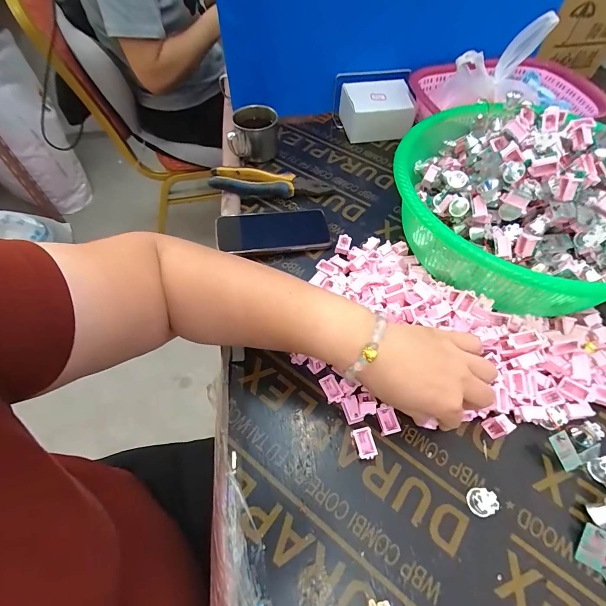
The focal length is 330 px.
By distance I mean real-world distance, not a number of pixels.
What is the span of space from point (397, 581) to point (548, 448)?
203mm

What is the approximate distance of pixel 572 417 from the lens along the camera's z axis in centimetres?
34.2

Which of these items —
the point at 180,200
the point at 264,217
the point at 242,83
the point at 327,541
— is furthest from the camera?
the point at 180,200

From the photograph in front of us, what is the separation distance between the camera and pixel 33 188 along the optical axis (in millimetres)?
1300

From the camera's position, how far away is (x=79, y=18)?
0.797m

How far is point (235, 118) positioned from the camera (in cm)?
55.7

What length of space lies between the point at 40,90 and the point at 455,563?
1.834 metres

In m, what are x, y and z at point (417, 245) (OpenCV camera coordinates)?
(0.148, -0.074, 0.433)

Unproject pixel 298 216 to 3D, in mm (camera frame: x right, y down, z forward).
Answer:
(-8, -132, 512)

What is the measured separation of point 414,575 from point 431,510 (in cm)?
5.3

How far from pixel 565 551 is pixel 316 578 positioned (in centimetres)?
22.0

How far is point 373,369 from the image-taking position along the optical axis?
0.270 metres

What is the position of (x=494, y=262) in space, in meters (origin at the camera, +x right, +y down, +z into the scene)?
(0.185, -0.039, 0.322)

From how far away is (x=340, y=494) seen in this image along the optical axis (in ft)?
1.041

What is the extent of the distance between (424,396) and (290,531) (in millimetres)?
175

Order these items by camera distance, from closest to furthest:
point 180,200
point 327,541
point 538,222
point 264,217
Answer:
1. point 327,541
2. point 538,222
3. point 264,217
4. point 180,200

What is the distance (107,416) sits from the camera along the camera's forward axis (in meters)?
0.959

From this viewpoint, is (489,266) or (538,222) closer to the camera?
(489,266)

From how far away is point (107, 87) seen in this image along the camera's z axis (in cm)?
88.1

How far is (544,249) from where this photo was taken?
40.1 centimetres

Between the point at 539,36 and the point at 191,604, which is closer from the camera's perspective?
the point at 191,604

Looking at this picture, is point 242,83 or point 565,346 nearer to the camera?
point 565,346

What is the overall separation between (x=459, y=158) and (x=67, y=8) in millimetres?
979
